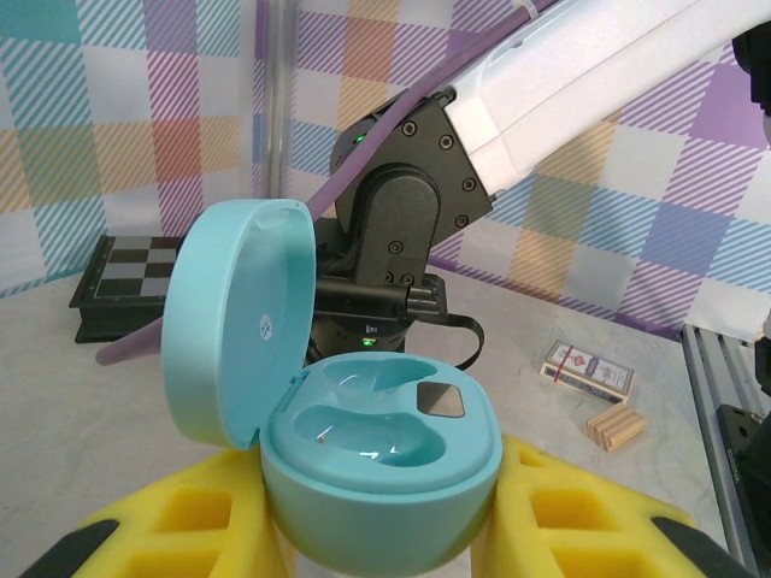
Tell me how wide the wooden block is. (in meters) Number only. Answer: 0.033
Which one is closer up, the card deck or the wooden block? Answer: wooden block
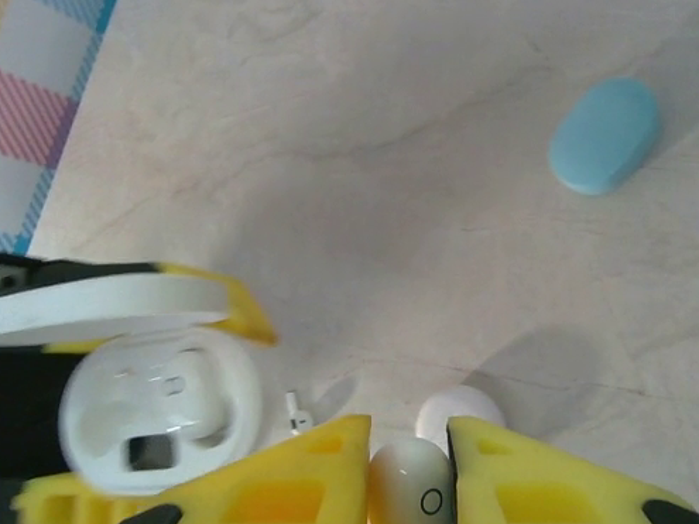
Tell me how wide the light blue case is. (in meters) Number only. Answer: 0.059
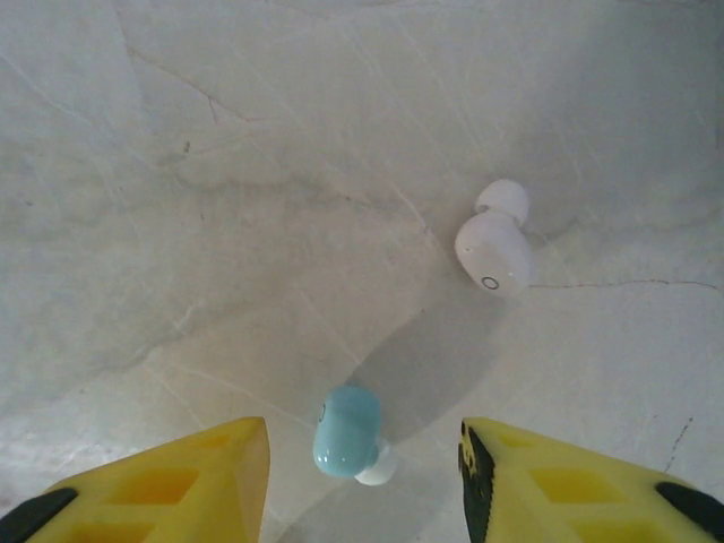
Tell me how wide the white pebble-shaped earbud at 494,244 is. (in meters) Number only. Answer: 0.016
